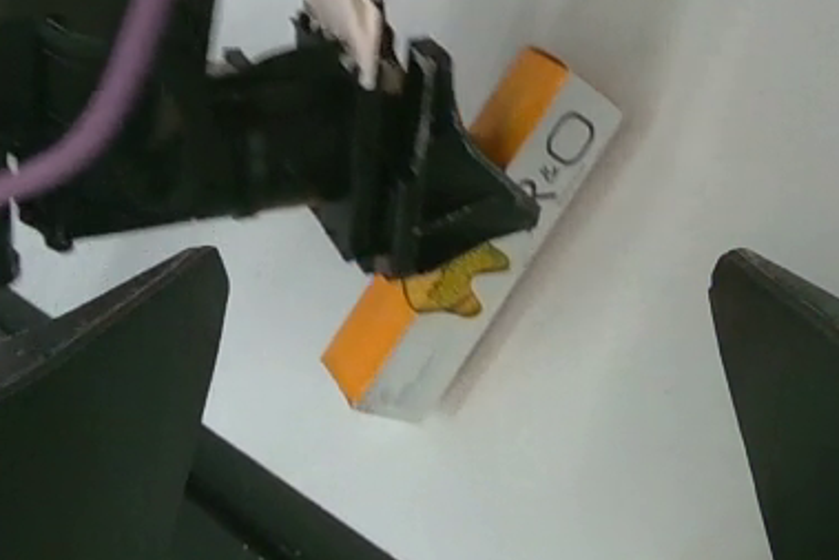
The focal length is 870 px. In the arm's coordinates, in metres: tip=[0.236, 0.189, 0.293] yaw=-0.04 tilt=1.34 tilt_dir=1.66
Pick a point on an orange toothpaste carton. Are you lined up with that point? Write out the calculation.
Orange toothpaste carton: at (410, 333)
Spot straight below the gripper: (798, 422)
Error right in the image ≈ -0.145 m
Error up in the image ≈ 0.041 m
Image right, in the arm's axes = (cos(yaw), sin(yaw)) = (cos(-0.04), sin(-0.04)) = (0.999, -0.040)
Image up, in the arm's axes = (-sin(yaw), cos(yaw)) = (0.040, 0.999)
Move = error right * image right + error up * image up = -0.145 * (0.999, -0.040) + 0.041 * (0.040, 0.999) = (-0.143, 0.047) m
Goal = tip + move = (0.236, 0.189) + (-0.143, 0.047) = (0.093, 0.236) m
Distance to move = sqrt((-0.143)^2 + 0.047^2) = 0.151 m
Lined up (within 0.02 m)? 0.151 >= 0.02, so no
